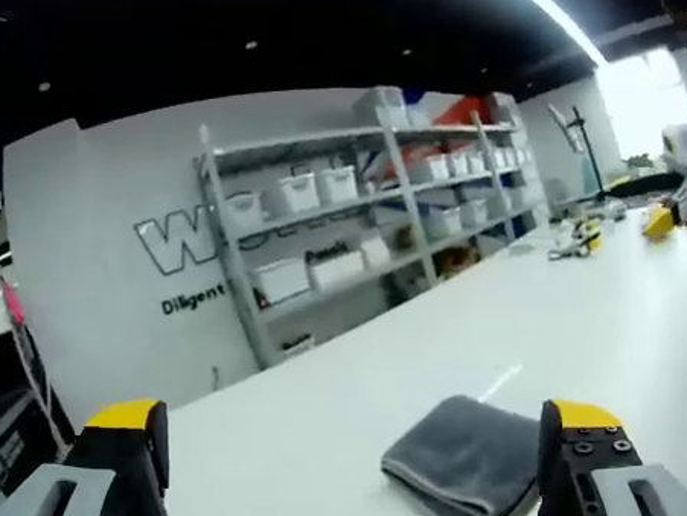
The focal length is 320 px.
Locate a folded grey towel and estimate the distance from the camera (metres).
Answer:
[468, 458], 0.291 metres

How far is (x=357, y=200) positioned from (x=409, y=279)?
1221 millimetres

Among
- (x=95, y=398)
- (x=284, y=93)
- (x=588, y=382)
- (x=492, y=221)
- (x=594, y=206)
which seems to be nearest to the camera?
(x=588, y=382)

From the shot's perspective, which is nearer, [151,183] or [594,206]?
[594,206]

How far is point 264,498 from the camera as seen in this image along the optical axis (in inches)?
14.56

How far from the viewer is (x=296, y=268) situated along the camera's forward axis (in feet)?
7.874

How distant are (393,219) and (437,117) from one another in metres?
1.887

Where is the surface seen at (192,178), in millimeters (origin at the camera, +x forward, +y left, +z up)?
(2394, 1236, 652)

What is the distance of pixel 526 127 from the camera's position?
5342 millimetres

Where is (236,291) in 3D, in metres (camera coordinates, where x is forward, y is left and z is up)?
(2.452, 0.843, -0.262)

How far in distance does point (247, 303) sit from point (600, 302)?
1.796 m

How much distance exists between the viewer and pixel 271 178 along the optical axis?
270.6 centimetres

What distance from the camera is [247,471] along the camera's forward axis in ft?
1.460

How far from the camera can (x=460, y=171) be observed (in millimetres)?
3175

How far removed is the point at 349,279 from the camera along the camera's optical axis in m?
2.494

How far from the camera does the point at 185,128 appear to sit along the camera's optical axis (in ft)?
7.787

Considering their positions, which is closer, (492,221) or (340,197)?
(340,197)

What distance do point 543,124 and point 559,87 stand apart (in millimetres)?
879

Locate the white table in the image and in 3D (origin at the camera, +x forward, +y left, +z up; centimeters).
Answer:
[311, 507], at (33.8, 4.4, -33.5)
